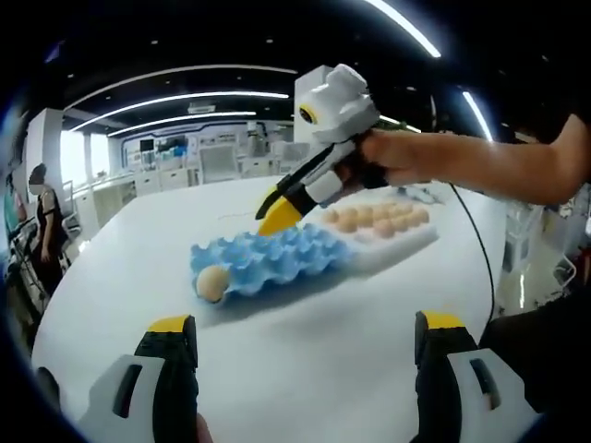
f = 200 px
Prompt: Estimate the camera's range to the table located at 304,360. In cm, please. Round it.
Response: 16 centimeters

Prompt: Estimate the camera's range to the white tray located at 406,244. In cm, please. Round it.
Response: 34 centimeters

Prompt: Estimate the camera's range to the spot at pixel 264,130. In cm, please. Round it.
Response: 605 centimeters

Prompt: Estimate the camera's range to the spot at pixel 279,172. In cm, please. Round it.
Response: 302 centimeters

